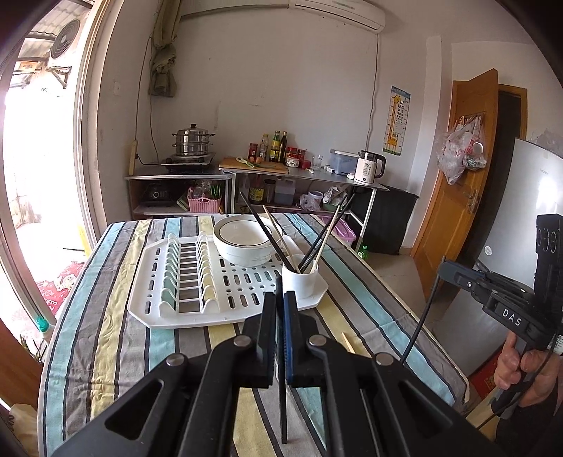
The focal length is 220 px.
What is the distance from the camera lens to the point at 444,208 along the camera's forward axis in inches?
59.39

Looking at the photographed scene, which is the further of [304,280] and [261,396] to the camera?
[304,280]

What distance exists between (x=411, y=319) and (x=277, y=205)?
4.802 ft

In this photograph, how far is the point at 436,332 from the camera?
1.10m

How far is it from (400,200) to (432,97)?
1176mm

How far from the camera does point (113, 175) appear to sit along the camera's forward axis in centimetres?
97.6

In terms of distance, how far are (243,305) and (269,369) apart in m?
0.33

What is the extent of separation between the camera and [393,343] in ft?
1.10

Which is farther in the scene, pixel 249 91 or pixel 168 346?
pixel 249 91

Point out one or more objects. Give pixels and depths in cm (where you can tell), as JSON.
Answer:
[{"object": "white bowl", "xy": [243, 243]}, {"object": "white cup", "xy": [302, 283], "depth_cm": 38.9}, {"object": "white dish rack", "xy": [169, 316], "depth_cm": 31.9}, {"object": "kitchen shelf", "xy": [302, 172], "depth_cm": 147.1}, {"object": "fridge", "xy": [527, 218]}, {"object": "black chopstick", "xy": [282, 393]}]

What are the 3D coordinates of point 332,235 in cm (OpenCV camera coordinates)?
(17.6, -2.2, 69.2)

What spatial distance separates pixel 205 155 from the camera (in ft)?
4.33

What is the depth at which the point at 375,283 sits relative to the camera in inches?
19.46

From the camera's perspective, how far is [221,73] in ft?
4.20

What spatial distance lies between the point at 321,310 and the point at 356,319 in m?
0.07

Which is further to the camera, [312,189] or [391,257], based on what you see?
[391,257]

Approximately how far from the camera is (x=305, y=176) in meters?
1.35

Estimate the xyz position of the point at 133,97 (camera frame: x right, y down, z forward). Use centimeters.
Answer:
(-94.2, -93.6, 93.2)
